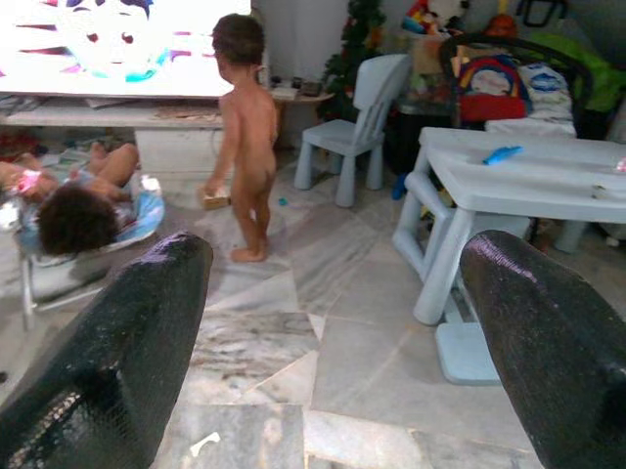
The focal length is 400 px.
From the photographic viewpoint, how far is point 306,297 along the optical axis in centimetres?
122.4

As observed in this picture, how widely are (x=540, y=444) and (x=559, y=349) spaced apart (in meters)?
0.021

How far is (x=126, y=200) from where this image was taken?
3.798 feet

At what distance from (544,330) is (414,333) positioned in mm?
1125

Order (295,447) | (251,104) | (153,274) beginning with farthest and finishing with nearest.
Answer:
(251,104) > (295,447) > (153,274)

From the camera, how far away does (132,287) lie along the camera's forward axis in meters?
0.070

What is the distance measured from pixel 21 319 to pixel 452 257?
1188mm

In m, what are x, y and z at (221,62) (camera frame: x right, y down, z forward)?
(-0.241, -0.435, 1.035)

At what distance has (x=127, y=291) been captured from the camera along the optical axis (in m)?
0.069

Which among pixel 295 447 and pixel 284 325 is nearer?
pixel 295 447

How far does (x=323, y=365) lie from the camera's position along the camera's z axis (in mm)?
1027

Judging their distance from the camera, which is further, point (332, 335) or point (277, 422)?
point (332, 335)

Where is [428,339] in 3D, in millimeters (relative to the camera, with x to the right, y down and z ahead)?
(323, 312, 1113)

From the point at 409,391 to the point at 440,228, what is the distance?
0.448 meters

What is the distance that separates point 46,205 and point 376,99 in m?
1.124

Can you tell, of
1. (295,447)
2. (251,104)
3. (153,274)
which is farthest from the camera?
(251,104)

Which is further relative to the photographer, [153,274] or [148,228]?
[148,228]

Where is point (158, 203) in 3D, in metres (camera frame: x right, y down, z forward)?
(-0.435, -0.070, 1.114)

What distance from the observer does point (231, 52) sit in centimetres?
100.3

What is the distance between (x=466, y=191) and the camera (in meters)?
0.957

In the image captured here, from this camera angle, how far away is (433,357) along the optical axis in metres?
1.067

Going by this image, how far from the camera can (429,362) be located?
1.049m

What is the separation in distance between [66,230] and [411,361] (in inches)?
35.70
